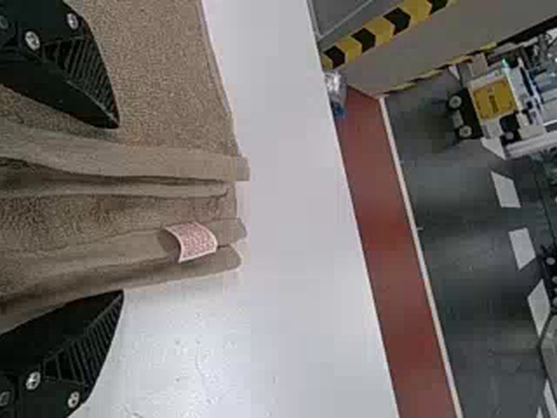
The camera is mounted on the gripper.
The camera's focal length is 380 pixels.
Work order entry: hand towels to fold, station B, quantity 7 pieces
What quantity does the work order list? The work order lists 7 pieces.
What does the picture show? A brown towel with a small printed tag lies on a white table between two black gripper fingers, with a workshop-like floor and equipment in the background.
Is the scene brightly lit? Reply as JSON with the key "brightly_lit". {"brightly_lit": true}
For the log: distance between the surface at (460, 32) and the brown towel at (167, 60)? About 2.31 m
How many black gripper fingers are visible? Two
